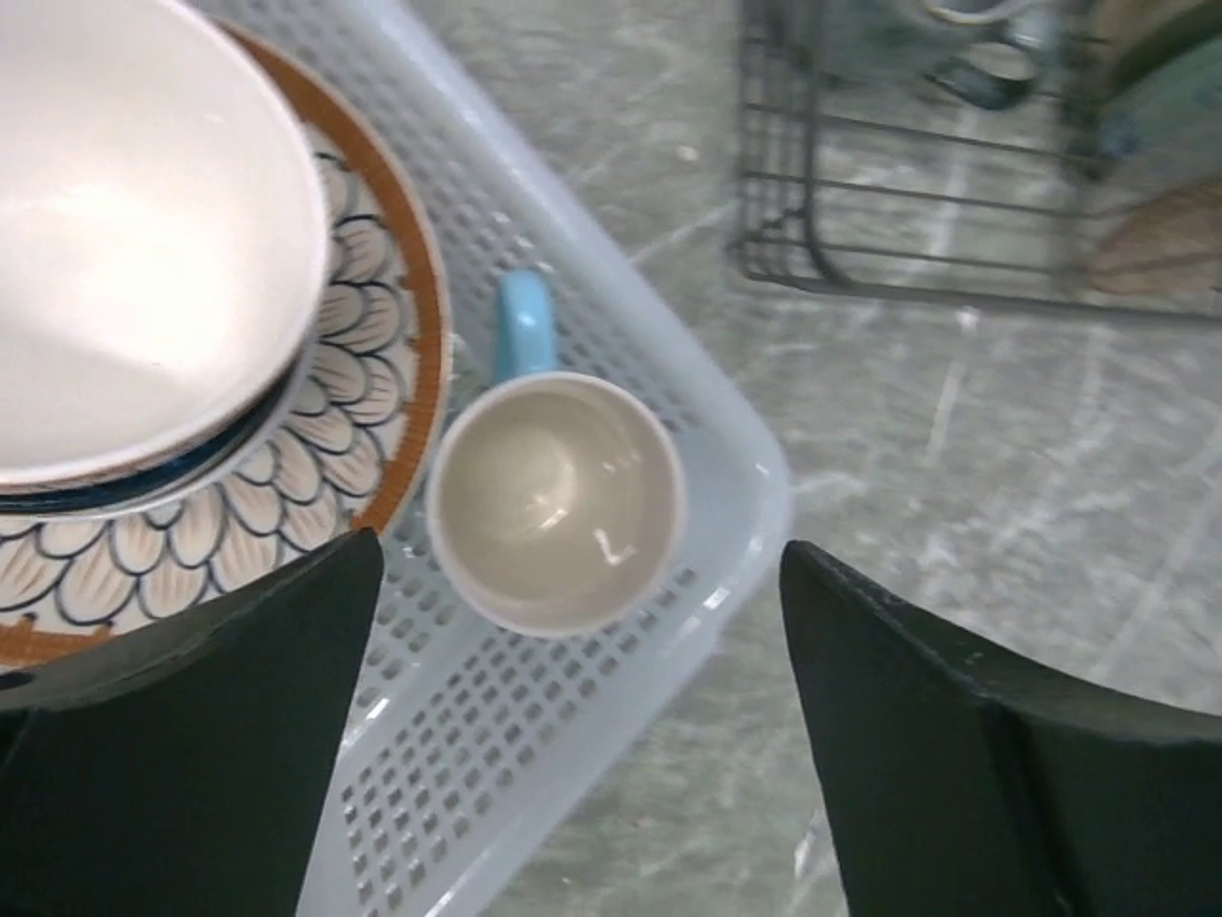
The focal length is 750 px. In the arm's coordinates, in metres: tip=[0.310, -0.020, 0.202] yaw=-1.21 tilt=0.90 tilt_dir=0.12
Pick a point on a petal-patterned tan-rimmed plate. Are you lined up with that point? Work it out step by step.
Petal-patterned tan-rimmed plate: pixel (83, 583)
Going straight down, the gripper lands at: (472, 493)
Offset right in the picture: about -0.131 m
Offset up in the picture: about -0.025 m
Picture right, in the arm's axes = (cos(yaw), sin(yaw)) = (cos(-1.21), sin(-1.21)) = (0.353, -0.936)
Picture up, in the arm's axes = (-sin(yaw), cos(yaw)) = (0.936, 0.353)
Move = offset right * picture right + offset up * picture up = -0.131 * (0.353, -0.936) + (-0.025) * (0.936, 0.353) = (-0.070, 0.114) m
Goal = tip + move = (0.310, -0.020) + (-0.070, 0.114) = (0.240, 0.094) m
Distance to move = sqrt((-0.070)^2 + 0.114^2) = 0.134 m
Lined up (within 0.02 m)? 0.134 >= 0.02, so no
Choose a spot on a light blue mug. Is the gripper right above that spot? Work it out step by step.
Light blue mug: pixel (558, 491)
Going straight down, the gripper lands at: (472, 493)
Offset right in the picture: about 0.023 m
Offset up in the picture: about 0.004 m
Picture right, in the arm's axes = (cos(yaw), sin(yaw)) = (cos(-1.21), sin(-1.21)) = (0.353, -0.936)
Picture up, in the arm's axes = (-sin(yaw), cos(yaw)) = (0.936, 0.353)
Move = offset right * picture right + offset up * picture up = 0.023 * (0.353, -0.936) + 0.004 * (0.936, 0.353) = (0.012, -0.020) m
Goal = tip + move = (0.310, -0.020) + (0.012, -0.020) = (0.322, -0.040) m
Distance to move = sqrt(0.012^2 + (-0.020)^2) = 0.023 m
Lined up (within 0.02 m)? 0.023 >= 0.02, so no
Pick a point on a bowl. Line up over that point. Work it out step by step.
Bowl: pixel (163, 205)
Going straight down, the gripper lands at: (472, 493)
Offset right in the picture: about -0.091 m
Offset up in the picture: about 0.079 m
Picture right, in the arm's axes = (cos(yaw), sin(yaw)) = (cos(-1.21), sin(-1.21)) = (0.353, -0.936)
Picture up, in the arm's axes = (-sin(yaw), cos(yaw)) = (0.936, 0.353)
Move = offset right * picture right + offset up * picture up = -0.091 * (0.353, -0.936) + 0.079 * (0.936, 0.353) = (0.042, 0.113) m
Goal = tip + move = (0.310, -0.020) + (0.042, 0.113) = (0.352, 0.093) m
Distance to move = sqrt(0.042^2 + 0.113^2) = 0.121 m
Lined up before the move (within 0.02 m)? 0.121 >= 0.02, so no
